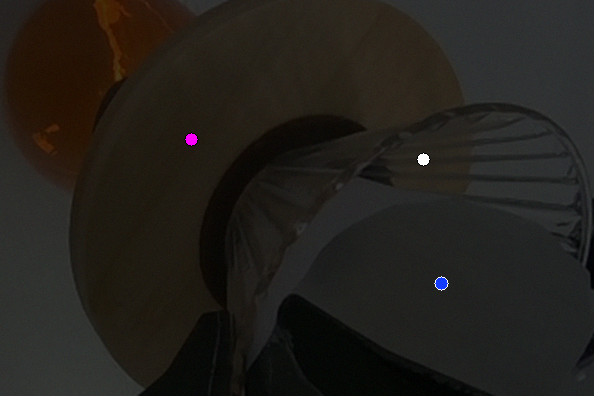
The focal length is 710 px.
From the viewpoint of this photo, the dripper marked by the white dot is 0.163 m away.
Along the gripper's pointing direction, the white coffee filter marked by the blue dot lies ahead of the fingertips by 0.024 m.
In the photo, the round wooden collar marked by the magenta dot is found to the left of the gripper.
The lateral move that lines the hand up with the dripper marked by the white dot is 0.043 m right.
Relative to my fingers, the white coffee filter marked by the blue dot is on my right.
